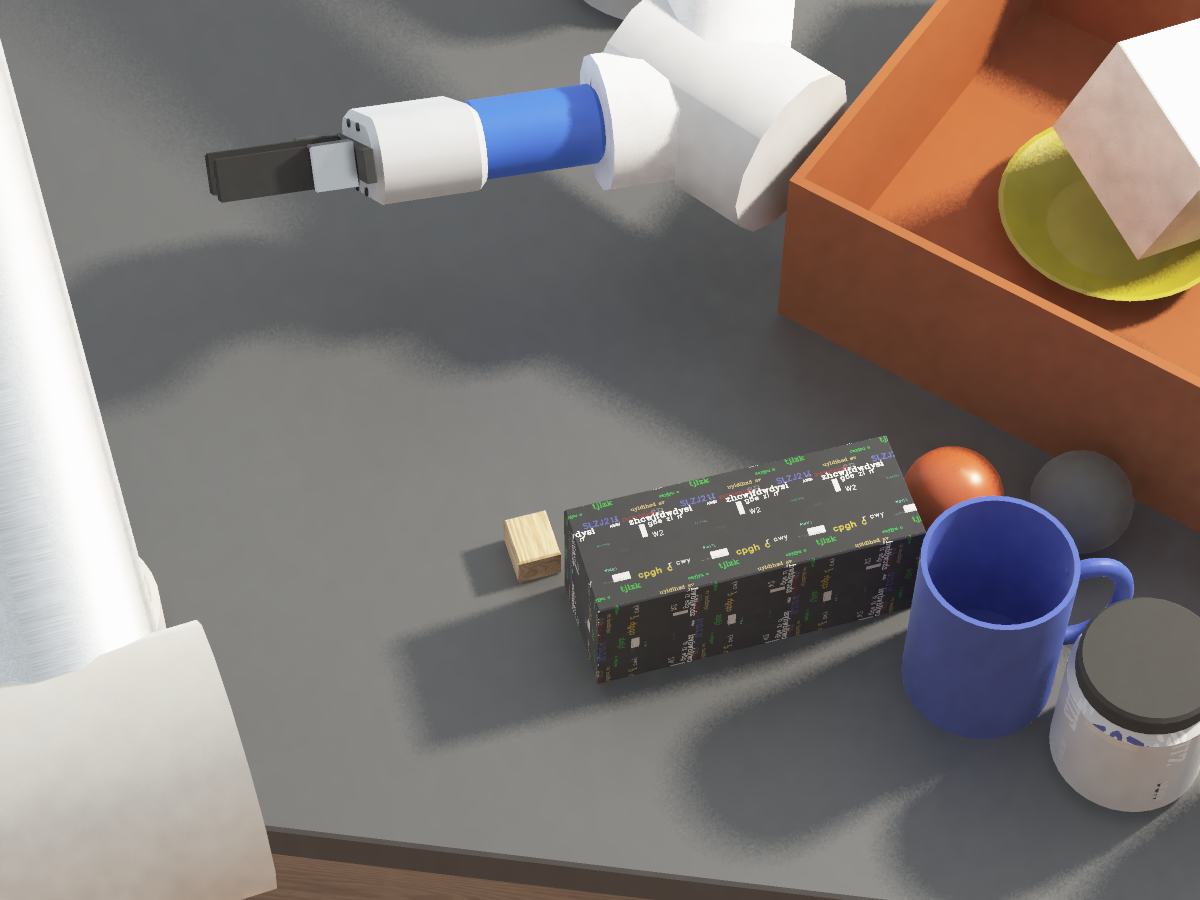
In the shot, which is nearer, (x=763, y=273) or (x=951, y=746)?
(x=951, y=746)

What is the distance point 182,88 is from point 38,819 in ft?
3.614

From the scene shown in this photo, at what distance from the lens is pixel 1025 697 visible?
1.565 metres

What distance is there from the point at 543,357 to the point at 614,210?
11.7cm

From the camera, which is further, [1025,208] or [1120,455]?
[1025,208]

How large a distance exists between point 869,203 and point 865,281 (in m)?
0.120

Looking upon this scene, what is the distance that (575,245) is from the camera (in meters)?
1.781

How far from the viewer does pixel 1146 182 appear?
1695 mm

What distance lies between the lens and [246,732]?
1591 mm

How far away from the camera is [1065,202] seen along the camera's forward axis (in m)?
1.793

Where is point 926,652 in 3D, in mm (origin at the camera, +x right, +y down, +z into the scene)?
(169, 105, 1554)

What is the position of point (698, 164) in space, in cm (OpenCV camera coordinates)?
(5.5, -15.8, 165.9)

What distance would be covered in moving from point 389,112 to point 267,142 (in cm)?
21.0

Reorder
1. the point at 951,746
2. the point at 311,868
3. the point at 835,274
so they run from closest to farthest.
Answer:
the point at 951,746 < the point at 835,274 < the point at 311,868

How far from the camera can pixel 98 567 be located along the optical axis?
2.787 ft

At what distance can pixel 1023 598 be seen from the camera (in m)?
1.607

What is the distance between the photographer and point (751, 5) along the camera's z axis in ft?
5.453
